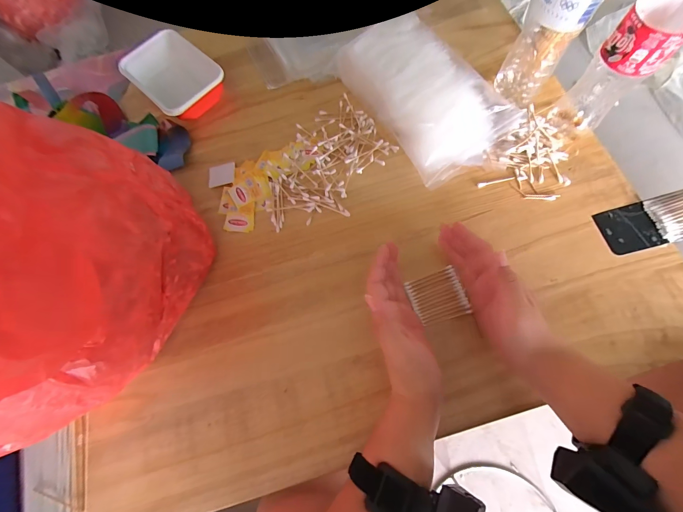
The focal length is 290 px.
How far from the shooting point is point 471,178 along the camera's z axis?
42.5 centimetres

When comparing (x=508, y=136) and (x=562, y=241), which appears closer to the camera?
(x=562, y=241)

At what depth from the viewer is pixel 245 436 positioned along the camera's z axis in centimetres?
34.9

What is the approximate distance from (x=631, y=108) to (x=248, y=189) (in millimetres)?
1336

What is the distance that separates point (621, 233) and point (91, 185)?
616 mm

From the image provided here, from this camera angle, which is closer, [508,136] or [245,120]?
[508,136]

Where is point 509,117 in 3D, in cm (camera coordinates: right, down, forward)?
(24.0, -19.9, 42.0)

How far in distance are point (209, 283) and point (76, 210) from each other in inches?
6.51

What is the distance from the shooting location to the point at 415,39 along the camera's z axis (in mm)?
414

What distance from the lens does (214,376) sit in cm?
37.2

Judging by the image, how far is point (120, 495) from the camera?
34.3 cm

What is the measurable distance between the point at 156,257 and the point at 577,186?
56.0 centimetres

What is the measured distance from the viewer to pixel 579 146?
1.372ft

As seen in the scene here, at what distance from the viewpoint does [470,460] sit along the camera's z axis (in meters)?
0.76

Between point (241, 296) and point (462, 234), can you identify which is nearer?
point (462, 234)

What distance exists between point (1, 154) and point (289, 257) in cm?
27.1

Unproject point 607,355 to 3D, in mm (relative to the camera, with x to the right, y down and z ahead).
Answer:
(308, 115, 340)

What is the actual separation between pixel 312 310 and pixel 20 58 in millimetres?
1567

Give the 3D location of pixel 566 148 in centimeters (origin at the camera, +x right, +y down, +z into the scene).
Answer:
(32.4, -15.5, 42.2)

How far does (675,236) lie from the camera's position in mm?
370

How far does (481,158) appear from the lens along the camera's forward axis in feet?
1.39

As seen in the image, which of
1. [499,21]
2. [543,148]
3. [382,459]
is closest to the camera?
[382,459]

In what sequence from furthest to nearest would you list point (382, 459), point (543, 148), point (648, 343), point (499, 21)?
point (499, 21) > point (543, 148) > point (648, 343) > point (382, 459)
